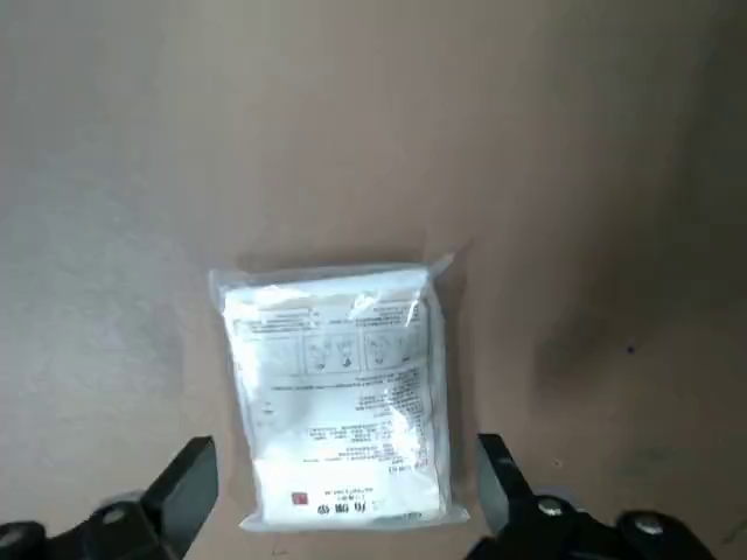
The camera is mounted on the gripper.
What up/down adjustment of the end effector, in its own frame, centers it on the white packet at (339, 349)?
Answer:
Up 0.032 m.
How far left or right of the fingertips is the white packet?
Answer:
Left 0.004 m.
